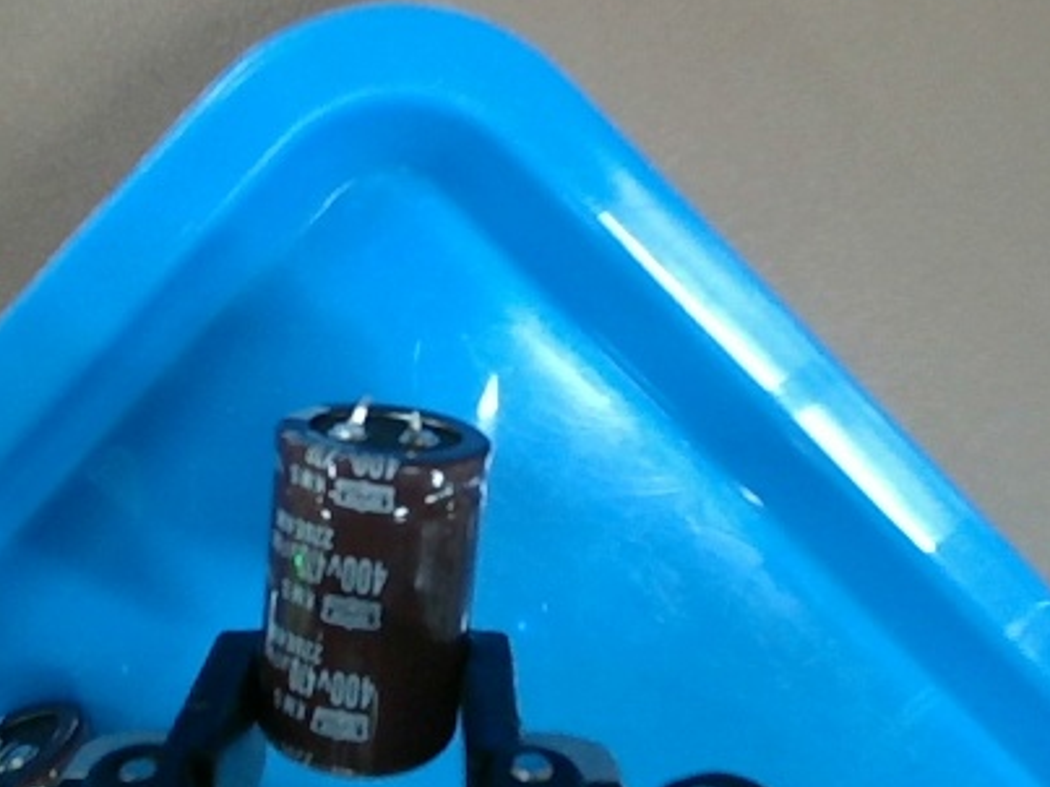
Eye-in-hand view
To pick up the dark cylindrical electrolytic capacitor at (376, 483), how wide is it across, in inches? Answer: 1.1 in
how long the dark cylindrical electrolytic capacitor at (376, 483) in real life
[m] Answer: 0.050 m
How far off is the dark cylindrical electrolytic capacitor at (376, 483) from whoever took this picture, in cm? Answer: 12.8 cm
